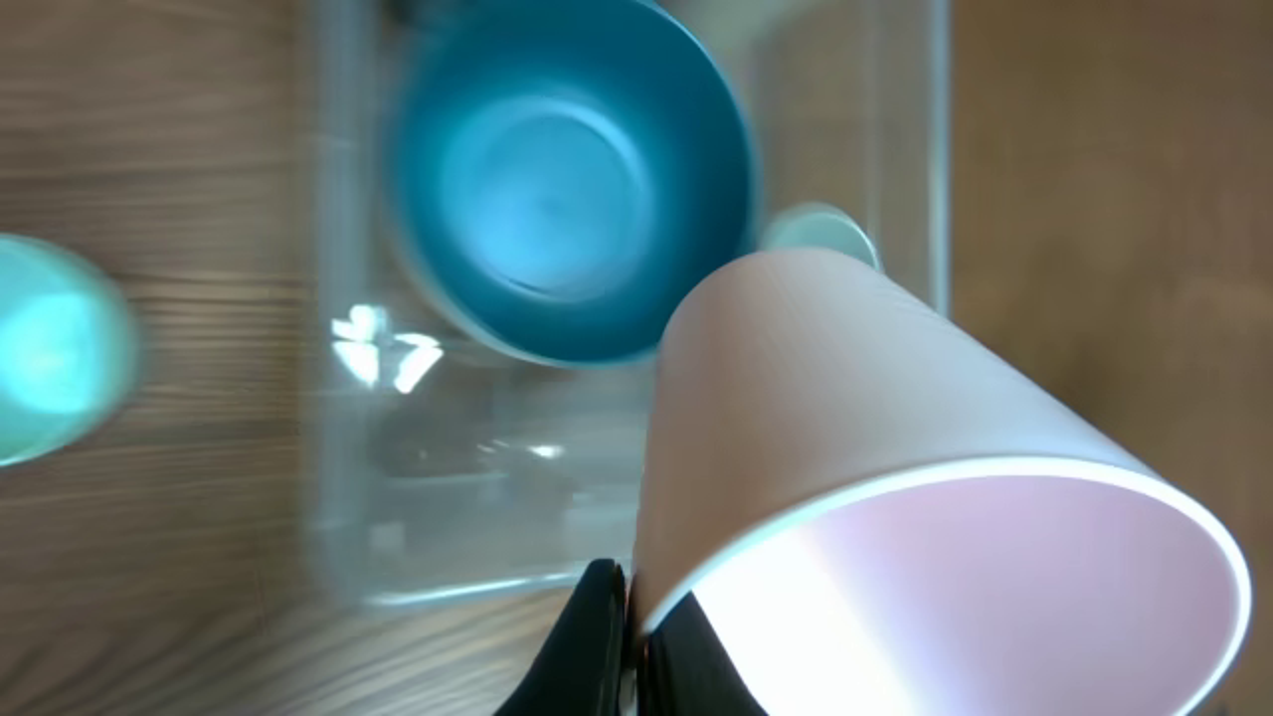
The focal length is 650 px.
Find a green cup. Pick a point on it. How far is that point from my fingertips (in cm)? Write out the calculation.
Where the fingertips would meet: at (632, 588), depth ≈ 9.5 cm
Green cup: at (68, 329), depth ≈ 28.1 cm
Ahead = object depth - fingertip depth = 28.1 - 9.5 = 18.6 cm
Right of the fingertips ≈ -25.0 cm
Down from the fingertips ≈ -4.7 cm
Distance = √(ahead² + right² + down²) = √(18.6² + (-25.0)² + (-4.7)²) = 31.5 cm
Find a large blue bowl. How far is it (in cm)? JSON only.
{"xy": [571, 160], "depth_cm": 34.2}
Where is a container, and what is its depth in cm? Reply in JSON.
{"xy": [474, 448], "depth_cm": 35.3}
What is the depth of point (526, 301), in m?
0.34
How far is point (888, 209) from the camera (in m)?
0.47
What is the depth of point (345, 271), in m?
0.33
